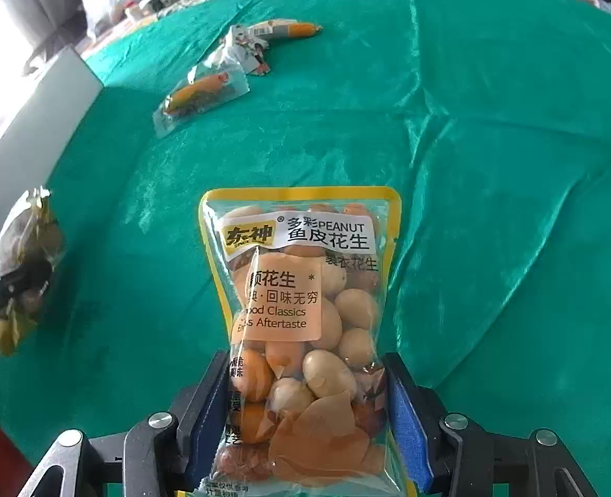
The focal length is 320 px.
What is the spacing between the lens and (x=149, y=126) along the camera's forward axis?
27.1 centimetres

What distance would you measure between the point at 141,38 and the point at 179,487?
652mm

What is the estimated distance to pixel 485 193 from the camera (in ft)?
0.509

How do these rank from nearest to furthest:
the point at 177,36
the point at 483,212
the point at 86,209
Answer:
the point at 483,212 < the point at 86,209 < the point at 177,36

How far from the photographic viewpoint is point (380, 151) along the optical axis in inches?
7.26

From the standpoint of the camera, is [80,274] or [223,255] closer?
[223,255]

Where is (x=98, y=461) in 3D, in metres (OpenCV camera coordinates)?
(-0.054, 0.053, 0.056)

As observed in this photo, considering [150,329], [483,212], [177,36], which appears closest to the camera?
[483,212]

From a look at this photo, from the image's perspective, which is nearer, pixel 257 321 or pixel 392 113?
pixel 257 321

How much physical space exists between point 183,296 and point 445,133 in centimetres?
18.7

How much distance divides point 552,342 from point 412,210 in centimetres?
9.9

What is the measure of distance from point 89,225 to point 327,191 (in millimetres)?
222

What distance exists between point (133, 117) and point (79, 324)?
0.736 ft

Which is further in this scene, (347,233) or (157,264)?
(157,264)

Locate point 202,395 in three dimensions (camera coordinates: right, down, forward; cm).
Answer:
(-3.0, 4.2, 8.2)

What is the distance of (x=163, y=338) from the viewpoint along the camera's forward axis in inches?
6.62

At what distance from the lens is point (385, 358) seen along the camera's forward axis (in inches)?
4.02

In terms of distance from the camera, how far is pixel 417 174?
0.561ft

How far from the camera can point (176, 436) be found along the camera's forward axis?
6.6 cm

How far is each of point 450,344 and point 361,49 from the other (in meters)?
0.244

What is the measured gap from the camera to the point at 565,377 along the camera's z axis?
0.344 feet

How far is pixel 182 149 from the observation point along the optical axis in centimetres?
23.7

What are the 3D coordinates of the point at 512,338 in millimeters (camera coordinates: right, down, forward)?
(95, 39, 121)
